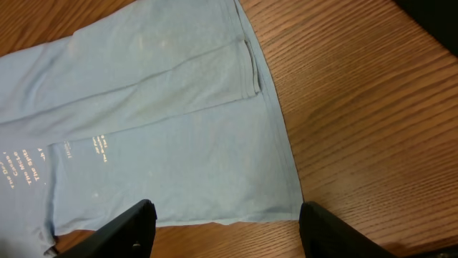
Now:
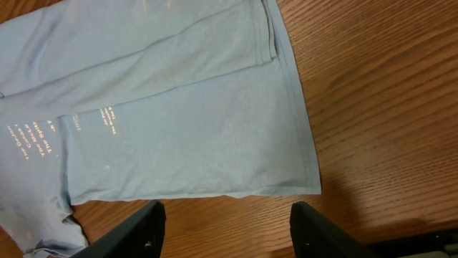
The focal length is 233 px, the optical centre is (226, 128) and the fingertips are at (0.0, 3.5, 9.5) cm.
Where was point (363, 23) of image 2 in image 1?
[334, 64]
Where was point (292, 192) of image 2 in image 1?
[278, 218]
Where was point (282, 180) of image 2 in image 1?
[268, 206]
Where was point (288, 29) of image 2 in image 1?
[270, 67]
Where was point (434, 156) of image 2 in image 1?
[405, 182]
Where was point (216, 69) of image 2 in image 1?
[205, 102]
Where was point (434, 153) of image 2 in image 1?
[405, 179]
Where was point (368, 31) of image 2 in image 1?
[339, 70]
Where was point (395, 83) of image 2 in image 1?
[365, 115]
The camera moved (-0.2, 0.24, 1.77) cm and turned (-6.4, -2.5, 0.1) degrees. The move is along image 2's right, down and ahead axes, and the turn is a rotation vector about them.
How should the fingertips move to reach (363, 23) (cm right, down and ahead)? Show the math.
Match in image 1: (334, 64)
Lens distortion: small
With the camera's turn undone = (334, 64) rotated by (6.4, 2.5, -0.1) degrees = (351, 33)
Parallax in x = 351 - 363 = -12 px
Pixels from centre = 351 - 226 = 125 px
Depth = (focal length * move right - pixels from centre * move ahead) / parallax = (233 * (-0.2) - 125 * 1.77) / (-12) = (-46.6 - 221.25) / (-12) = -267.85 / (-12) = 22.3 cm
Right of the camera = (x - centre x) * depth / focal length = (363 - 226) * 22.3 / 233 = 13.1 cm
Down from the camera = (y - centre y) * depth / focal length = (23 - 128) * 22.3 / 233 = -10.0 cm
Offset = (right, down, depth) - fingertips = (13.1, -10.0, 22.3) - (0.0, 3.5, 9.5) = (13.1, -13.5, 12.8) cm
If I closed now, would that point be between the fingertips? no
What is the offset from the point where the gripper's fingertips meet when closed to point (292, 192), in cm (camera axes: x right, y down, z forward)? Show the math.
Match in image 1: (278, 218)
Lens distortion: small
With the camera's turn undone = (278, 218) rotated by (6.4, 2.5, -0.1) degrees = (287, 190)
Parallax in x = 287 - 292 = -5 px, too small to triangulate
Estimated depth ~ 27.9 cm
Right of the camera = (x - centre x) * depth / focal length = (292 - 226) * 27.9 / 233 = 7.9 cm
Down from the camera = (y - centre y) * depth / focal length = (192 - 128) * 27.9 / 233 = 7.7 cm
Offset = (right, down, depth) - fingertips = (7.9, 7.7, 27.9) - (0.0, 3.5, 9.5) = (7.9, 4.2, 18.4) cm
If I closed now, would that point be between the fingertips? no
